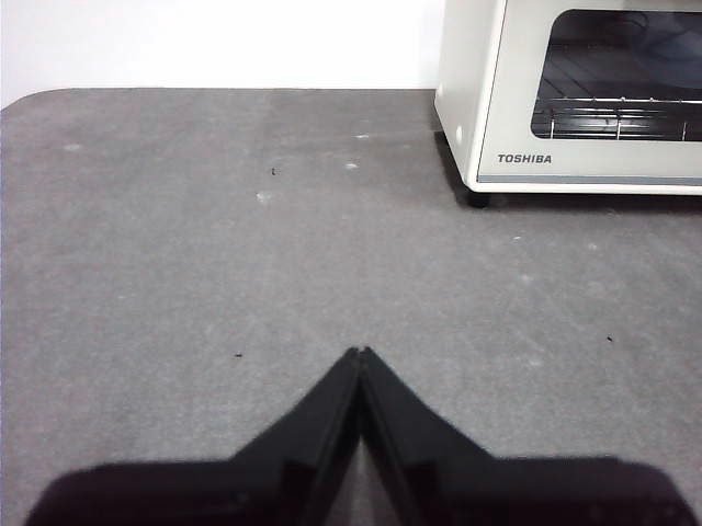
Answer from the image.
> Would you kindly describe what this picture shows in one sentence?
A light-coloured Toshiba oven with a glass window stands at the upper right of a worn grey surface, with dark gripper fingers in the foreground.
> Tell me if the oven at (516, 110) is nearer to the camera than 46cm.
yes
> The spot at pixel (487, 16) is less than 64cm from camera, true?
yes
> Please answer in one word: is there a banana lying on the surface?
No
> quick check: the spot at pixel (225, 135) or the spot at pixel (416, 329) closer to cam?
the spot at pixel (416, 329)
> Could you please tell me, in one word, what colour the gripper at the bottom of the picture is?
Black
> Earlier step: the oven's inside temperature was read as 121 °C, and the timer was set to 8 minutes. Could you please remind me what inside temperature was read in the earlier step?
The inside temperature was read as 121 °C.
